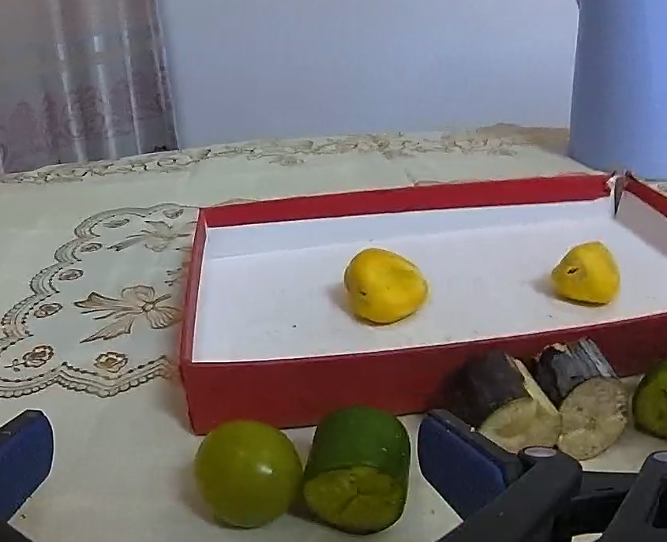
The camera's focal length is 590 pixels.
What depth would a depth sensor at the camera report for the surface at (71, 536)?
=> 0.169 meters
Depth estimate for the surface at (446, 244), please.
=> 0.385 meters
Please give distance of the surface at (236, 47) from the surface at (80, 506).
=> 1.271 meters
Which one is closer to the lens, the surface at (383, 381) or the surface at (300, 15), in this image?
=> the surface at (383, 381)
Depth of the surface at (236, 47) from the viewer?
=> 1.294 meters
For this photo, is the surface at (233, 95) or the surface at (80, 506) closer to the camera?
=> the surface at (80, 506)
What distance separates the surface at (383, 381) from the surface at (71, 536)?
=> 0.125 meters
